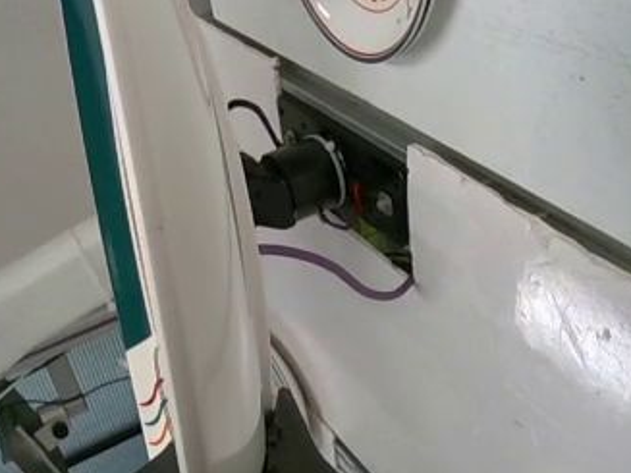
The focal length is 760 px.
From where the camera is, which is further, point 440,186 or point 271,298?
point 271,298

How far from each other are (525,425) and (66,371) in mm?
664

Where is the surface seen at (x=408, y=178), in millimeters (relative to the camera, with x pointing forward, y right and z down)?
(572, 68, -42)

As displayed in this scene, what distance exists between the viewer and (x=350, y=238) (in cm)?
70.5

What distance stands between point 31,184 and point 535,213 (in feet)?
1.984

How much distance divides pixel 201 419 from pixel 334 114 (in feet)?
1.846

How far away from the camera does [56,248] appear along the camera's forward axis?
20.33 inches

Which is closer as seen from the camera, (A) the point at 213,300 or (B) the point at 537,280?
(A) the point at 213,300

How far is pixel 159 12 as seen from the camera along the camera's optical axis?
0.094m

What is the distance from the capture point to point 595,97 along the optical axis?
0.393 m

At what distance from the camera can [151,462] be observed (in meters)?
0.100

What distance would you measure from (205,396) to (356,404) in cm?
79.3

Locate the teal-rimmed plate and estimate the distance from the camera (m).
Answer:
[159, 192], 0.087 m

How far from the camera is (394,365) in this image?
724 mm

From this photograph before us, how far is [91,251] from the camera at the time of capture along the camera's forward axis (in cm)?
52.3

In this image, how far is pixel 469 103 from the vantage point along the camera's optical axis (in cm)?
48.5

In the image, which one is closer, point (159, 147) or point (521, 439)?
point (159, 147)

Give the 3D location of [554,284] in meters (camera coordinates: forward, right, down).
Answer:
(0.465, 0.145, 0.030)
